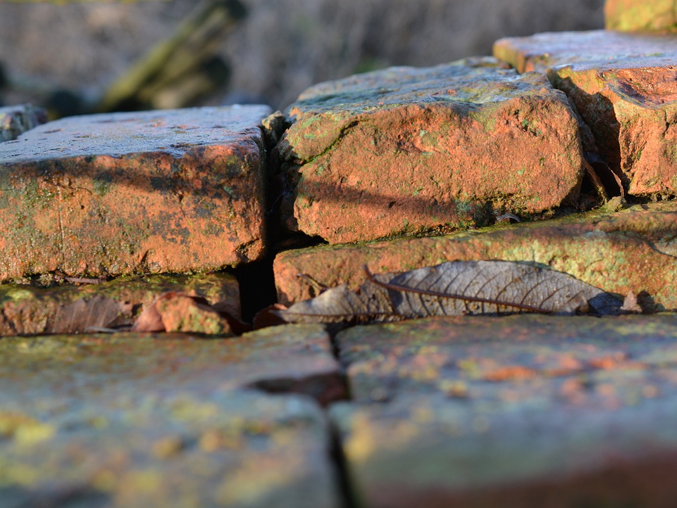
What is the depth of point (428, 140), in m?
0.988
